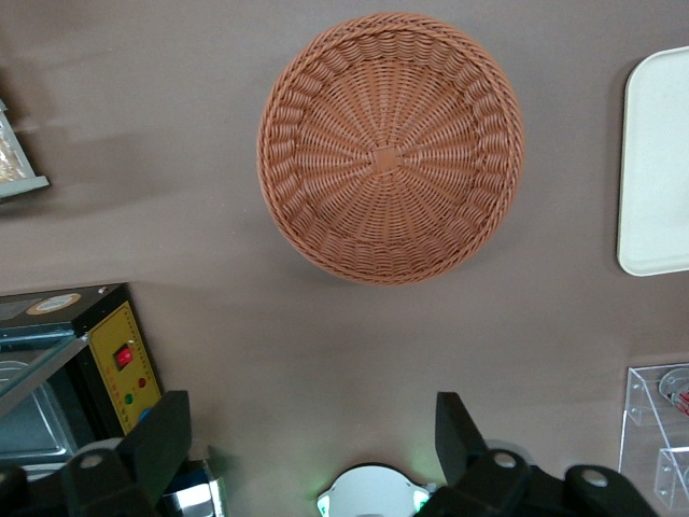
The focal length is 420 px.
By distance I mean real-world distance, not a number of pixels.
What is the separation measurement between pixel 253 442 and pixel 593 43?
71.8 cm

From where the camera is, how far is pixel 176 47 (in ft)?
1.576

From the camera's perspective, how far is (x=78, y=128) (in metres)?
0.519

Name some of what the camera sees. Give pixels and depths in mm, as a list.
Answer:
- tray [657,162]: 495 mm
- basket [390,149]: 496 mm
- black appliance [65,366]: 478 mm

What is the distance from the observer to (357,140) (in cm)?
49.6

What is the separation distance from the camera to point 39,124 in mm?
519

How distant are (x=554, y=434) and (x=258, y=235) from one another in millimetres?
540

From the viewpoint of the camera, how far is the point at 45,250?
0.579m

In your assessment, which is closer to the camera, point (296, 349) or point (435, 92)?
point (435, 92)

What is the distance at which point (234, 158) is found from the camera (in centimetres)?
52.2

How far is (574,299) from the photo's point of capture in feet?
1.848

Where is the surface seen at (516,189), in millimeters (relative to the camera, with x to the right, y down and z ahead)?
(187, -83, 461)

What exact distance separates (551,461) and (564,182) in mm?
445

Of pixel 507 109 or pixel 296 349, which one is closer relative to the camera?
pixel 507 109

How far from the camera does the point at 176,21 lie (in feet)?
1.544

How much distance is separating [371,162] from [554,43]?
238mm

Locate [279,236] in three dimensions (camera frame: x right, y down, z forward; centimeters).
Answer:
(-9.0, -3.7, 55.4)

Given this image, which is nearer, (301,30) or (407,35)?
(407,35)
